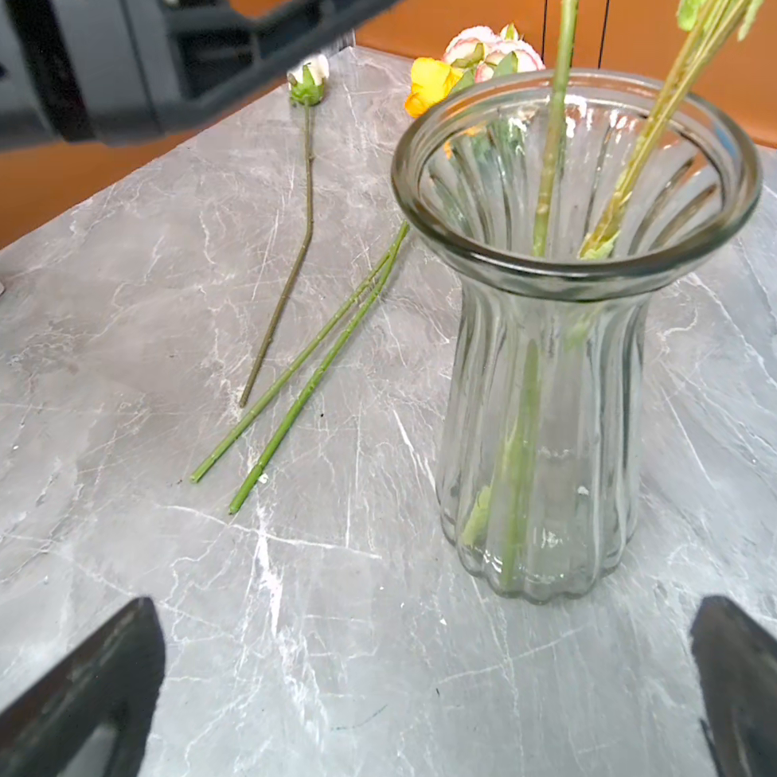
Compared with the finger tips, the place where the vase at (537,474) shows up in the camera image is higher.
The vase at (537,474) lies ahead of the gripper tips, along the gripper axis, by 9.3 cm.
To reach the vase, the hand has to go right.
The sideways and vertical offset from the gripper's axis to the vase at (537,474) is 4.4 cm right and 5.3 cm down.
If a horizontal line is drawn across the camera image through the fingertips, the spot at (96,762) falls below it.
